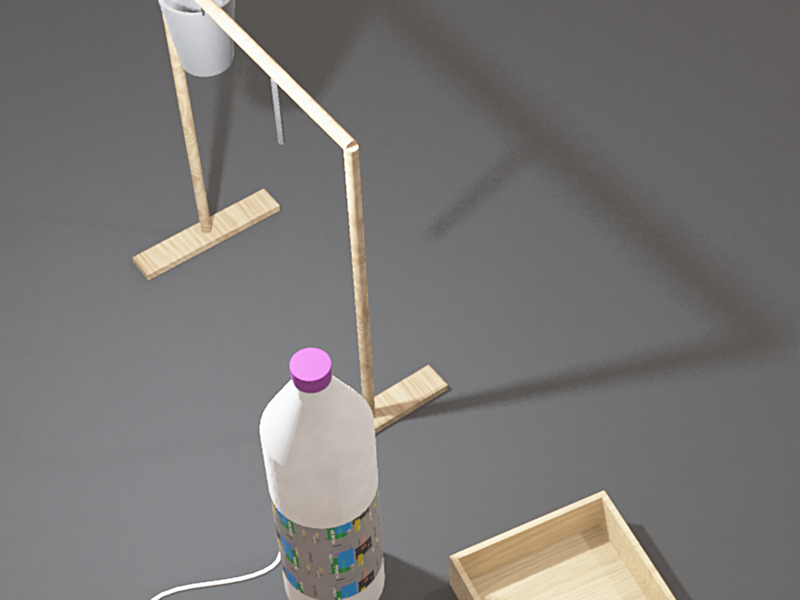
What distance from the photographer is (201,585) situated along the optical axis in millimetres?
1445

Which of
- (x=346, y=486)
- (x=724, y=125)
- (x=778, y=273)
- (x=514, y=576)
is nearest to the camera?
(x=346, y=486)

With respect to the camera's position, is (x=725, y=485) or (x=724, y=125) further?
(x=724, y=125)

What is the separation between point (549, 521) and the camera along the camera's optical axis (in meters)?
1.43

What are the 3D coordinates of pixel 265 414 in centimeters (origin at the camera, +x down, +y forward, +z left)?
(8.8, 126.9, 10.4)

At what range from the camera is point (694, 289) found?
1.65 meters

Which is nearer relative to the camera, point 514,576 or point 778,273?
point 514,576

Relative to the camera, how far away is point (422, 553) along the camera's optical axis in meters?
1.46

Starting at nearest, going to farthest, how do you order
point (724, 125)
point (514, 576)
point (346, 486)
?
point (346, 486) → point (514, 576) → point (724, 125)

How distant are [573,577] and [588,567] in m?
0.02

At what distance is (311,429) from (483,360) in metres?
0.40

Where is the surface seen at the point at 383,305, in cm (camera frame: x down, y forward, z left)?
(0.5, 164.6, 1.6)

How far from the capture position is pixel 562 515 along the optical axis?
1.43 metres

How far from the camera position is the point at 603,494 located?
56.76 inches

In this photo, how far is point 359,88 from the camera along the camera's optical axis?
1.85 meters

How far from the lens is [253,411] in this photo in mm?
1567

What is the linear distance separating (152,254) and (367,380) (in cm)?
31.4

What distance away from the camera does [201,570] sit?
1457mm

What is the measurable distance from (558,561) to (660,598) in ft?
0.33

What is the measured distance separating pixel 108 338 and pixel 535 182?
0.48 meters

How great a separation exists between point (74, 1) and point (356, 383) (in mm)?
669

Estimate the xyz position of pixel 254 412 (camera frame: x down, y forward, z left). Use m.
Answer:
(0.107, 1.566, 0.138)
